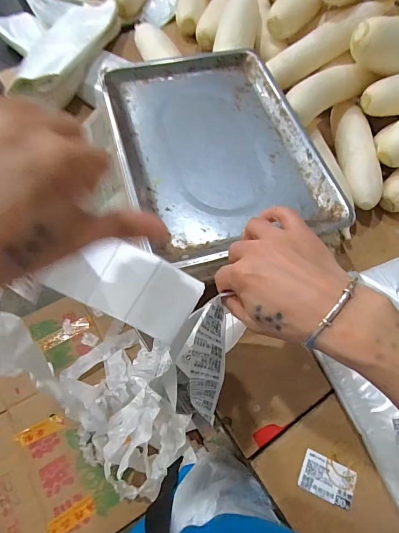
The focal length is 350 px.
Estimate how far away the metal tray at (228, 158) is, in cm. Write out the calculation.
Endpoints: (130, 202), (319, 153)
Real span ~ 25.7 cm
Apparent span = sqrt((319 - 130)**2 + (202 - 153)**2) = 195 px
Depth = focal length * real span / apparent span = 350 * 25.7 / 195 = 46.1 cm
